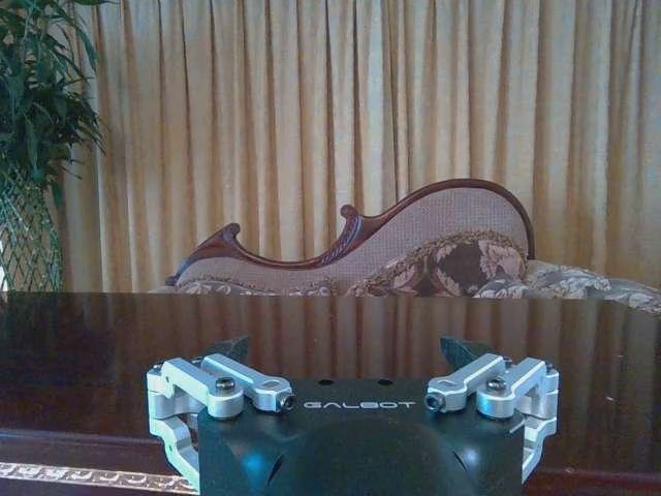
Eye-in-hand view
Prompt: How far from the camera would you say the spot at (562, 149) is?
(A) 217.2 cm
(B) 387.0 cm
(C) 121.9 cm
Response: (A)

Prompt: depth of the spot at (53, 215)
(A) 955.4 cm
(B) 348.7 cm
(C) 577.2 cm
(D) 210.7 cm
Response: (D)

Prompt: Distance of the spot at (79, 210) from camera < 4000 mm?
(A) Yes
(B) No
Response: (A)

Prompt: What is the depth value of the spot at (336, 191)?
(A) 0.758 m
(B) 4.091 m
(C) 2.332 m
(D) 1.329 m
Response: (C)

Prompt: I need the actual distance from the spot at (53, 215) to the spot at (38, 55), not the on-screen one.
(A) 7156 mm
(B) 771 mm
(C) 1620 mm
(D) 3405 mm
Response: (B)

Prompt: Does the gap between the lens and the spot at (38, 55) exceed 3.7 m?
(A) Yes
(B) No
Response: (B)

